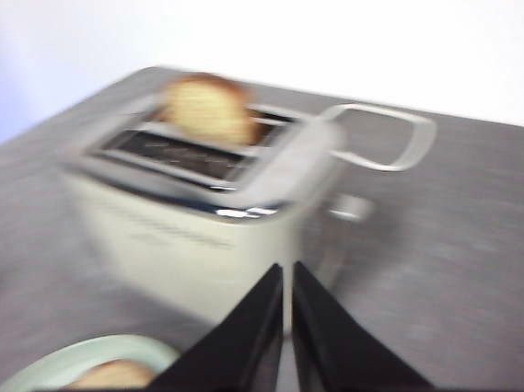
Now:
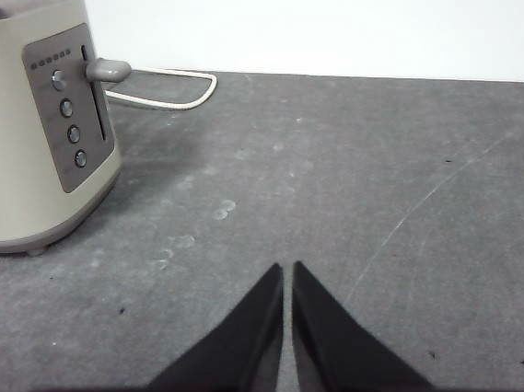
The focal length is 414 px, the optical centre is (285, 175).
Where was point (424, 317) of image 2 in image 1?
out of view
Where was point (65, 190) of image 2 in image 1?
hidden
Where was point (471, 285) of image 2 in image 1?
out of view
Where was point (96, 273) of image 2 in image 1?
hidden
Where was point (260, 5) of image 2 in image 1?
[480, 55]
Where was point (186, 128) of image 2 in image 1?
[388, 201]
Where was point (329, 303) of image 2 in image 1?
on the gripper
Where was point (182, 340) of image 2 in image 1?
out of view
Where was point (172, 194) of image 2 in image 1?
[377, 294]
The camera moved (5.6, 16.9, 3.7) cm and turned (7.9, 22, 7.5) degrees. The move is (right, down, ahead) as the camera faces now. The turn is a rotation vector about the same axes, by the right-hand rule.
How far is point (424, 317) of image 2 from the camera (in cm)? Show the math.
Same point in image 1: out of view, so can't triangulate
Estimated depth ≈ 27.2 cm
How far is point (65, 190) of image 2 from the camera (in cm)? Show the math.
Same point in image 1: hidden, so can't triangulate
Estimated depth ≈ 31.3 cm
